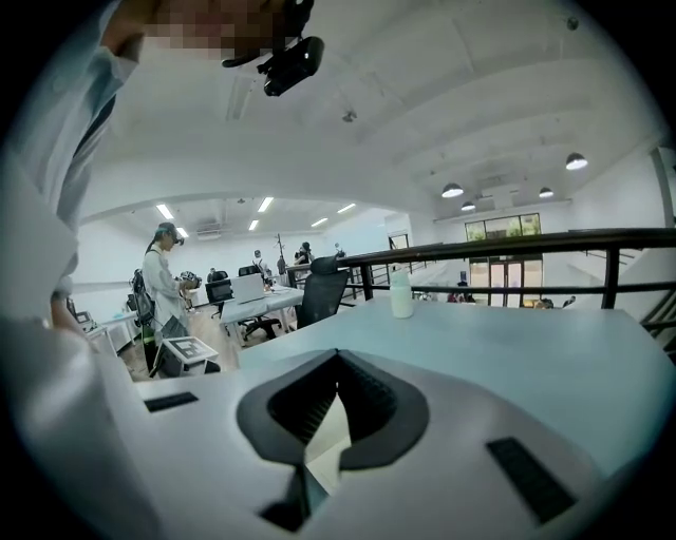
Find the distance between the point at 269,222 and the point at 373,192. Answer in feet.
Roughly 12.8 ft.
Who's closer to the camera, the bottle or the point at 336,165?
The bottle.
